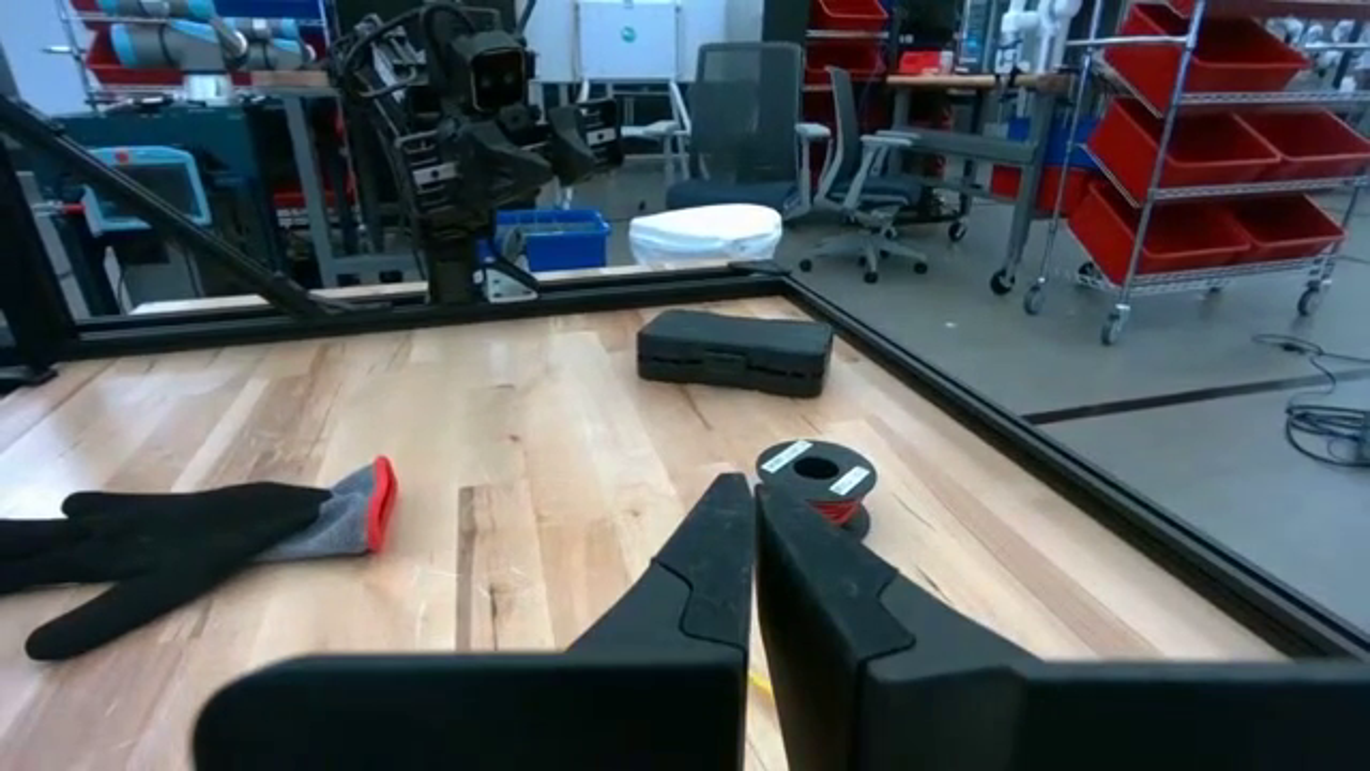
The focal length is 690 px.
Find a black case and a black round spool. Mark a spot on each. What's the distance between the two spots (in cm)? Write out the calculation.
Black case: at (763, 354), depth ≈ 55.6 cm
Black round spool: at (820, 470), depth ≈ 40.3 cm
Difference in the image plane ≈ 7.7 cm
Depth difference = 55.6 − 40.3 = 15.3 cm
Total distance = √(difference in the image plane² + depth difference²) = √(7.7² + 15.3²) = 17.1 cm
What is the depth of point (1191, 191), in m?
2.650
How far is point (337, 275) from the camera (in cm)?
244.2
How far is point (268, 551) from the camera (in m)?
0.367
